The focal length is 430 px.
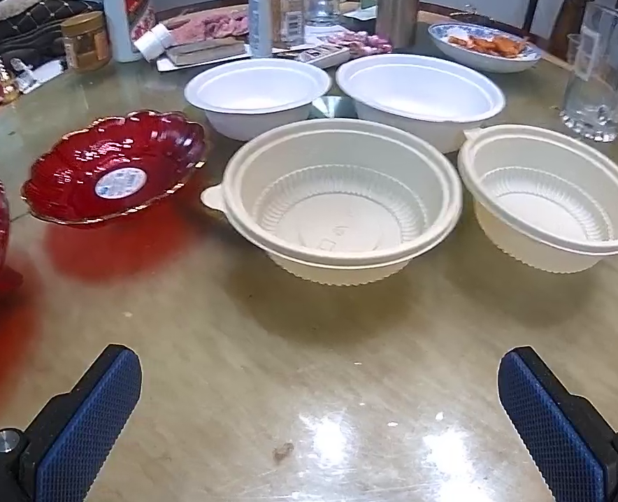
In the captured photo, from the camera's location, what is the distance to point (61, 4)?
620mm

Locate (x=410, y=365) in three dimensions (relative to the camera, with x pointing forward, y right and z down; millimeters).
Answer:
(258, 63, 72)

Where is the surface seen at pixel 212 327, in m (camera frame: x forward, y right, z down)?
(0.280, -0.064, 0.051)

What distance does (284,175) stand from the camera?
30.8 centimetres

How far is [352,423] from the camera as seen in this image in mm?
233

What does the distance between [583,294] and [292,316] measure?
22.8 centimetres

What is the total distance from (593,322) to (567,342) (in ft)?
0.11

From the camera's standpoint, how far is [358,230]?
0.984 ft

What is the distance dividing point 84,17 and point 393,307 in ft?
1.96

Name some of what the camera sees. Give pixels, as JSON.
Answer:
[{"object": "round glass-topped table", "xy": [376, 359]}, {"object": "glass pitcher", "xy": [599, 78]}]

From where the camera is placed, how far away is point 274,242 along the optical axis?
220mm

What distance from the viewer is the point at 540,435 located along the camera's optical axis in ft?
0.27

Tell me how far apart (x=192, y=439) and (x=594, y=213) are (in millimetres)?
333

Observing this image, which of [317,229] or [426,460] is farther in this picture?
[317,229]

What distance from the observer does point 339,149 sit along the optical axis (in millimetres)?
316

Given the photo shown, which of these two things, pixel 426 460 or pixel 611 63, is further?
pixel 611 63

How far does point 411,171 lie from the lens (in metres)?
0.30

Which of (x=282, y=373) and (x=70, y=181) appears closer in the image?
(x=282, y=373)
